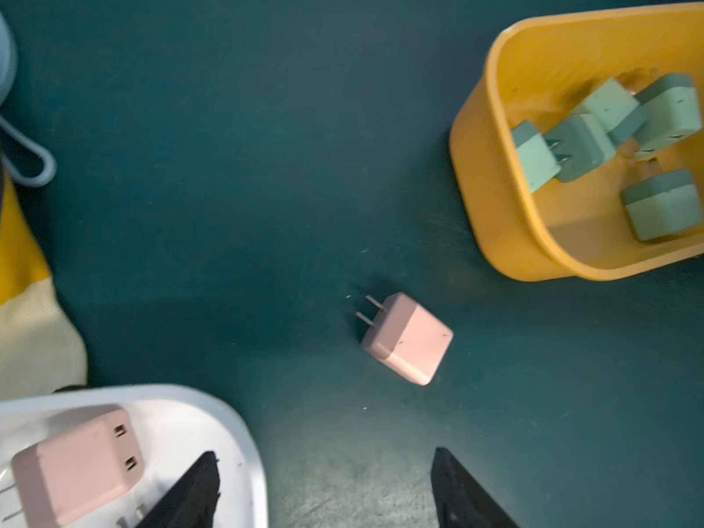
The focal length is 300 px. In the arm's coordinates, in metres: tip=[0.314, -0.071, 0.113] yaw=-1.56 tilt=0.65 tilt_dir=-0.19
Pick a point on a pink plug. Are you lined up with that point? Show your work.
Pink plug: at (408, 338)
Spot straight below the gripper: (302, 389)
Error right in the image ≈ 0.063 m
Error up in the image ≈ 0.031 m
Image right, in the arm's axes = (cos(yaw), sin(yaw)) = (cos(-1.56), sin(-1.56)) = (0.011, -1.000)
Image up, in the arm's axes = (-sin(yaw), cos(yaw)) = (1.000, 0.011)
Move = error right × image right + error up × image up = 0.063 × (0.011, -1.000) + 0.031 × (1.000, 0.011) = (0.032, -0.063) m
Target = tip + move = (0.314, -0.071) + (0.032, -0.063) = (0.346, -0.134) m
Length of the move = √(0.032² + (-0.063)²) = 0.071 m
Lined up (within 0.02 m)? 0.071 ≥ 0.02, so no
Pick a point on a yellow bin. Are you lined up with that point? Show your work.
Yellow bin: at (537, 89)
Spot straight below the gripper: (302, 389)
Error right in the image ≈ 0.184 m
Error up in the image ≈ 0.214 m
Image right, in the arm's axes = (cos(yaw), sin(yaw)) = (cos(-1.56), sin(-1.56)) = (0.011, -1.000)
Image up, in the arm's axes = (-sin(yaw), cos(yaw)) = (1.000, 0.011)
Move = error right × image right + error up × image up = 0.184 × (0.011, -1.000) + 0.214 × (1.000, 0.011) = (0.216, -0.182) m
Target = tip + move = (0.314, -0.071) + (0.216, -0.182) = (0.530, -0.253) m
Length of the move = √(0.216² + (-0.182)²) = 0.282 m
Lined up (within 0.02 m)? 0.282 ≥ 0.02, so no
